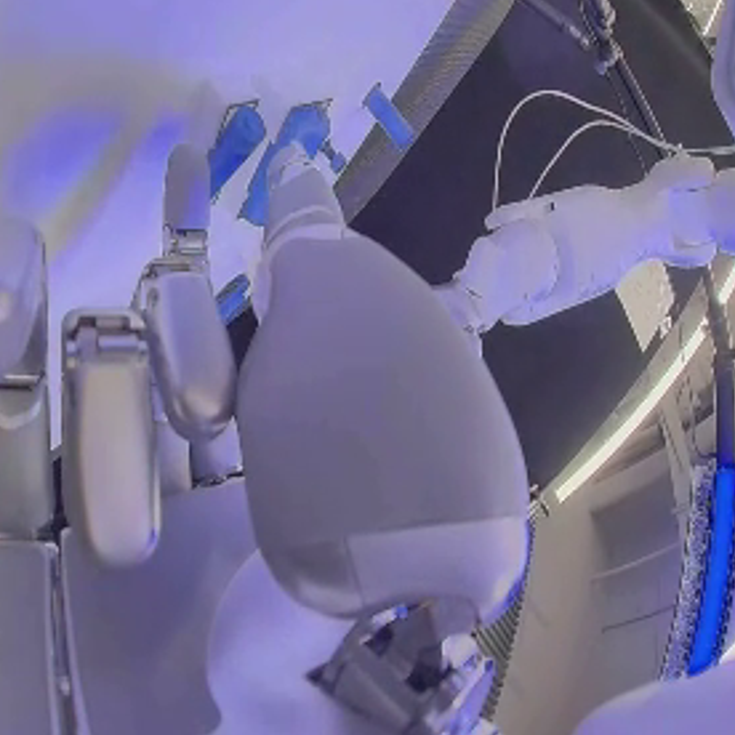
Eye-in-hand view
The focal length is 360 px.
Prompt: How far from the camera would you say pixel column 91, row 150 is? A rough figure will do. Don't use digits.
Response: eight centimetres

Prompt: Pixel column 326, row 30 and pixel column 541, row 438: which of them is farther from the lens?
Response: pixel column 541, row 438

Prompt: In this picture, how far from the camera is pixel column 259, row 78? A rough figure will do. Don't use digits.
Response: twelve centimetres

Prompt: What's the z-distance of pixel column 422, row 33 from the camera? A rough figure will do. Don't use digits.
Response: twenty-five centimetres

